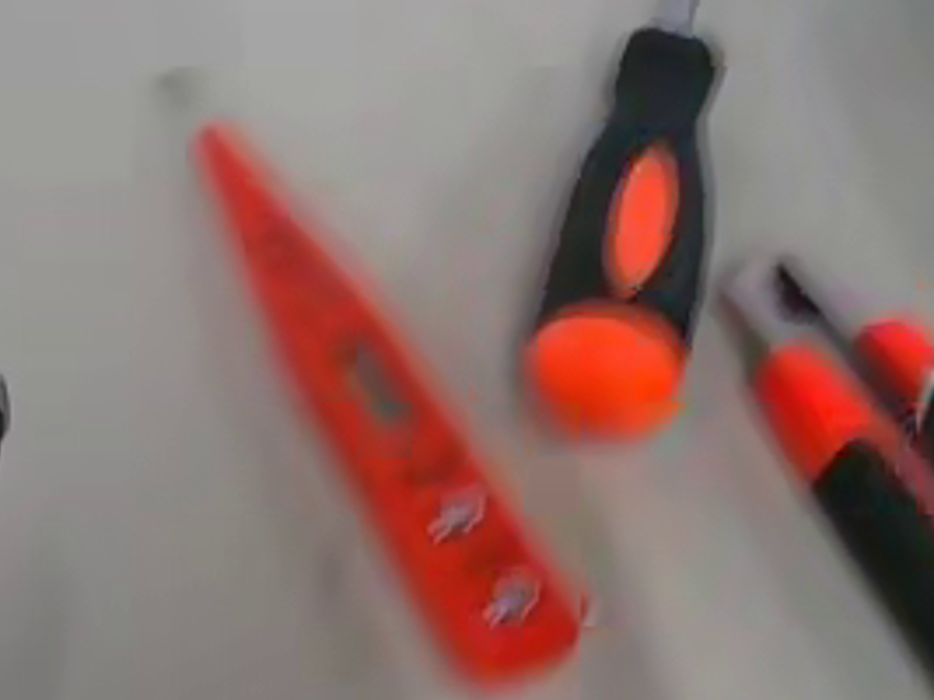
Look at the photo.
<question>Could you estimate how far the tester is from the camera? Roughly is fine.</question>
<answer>8 in</answer>
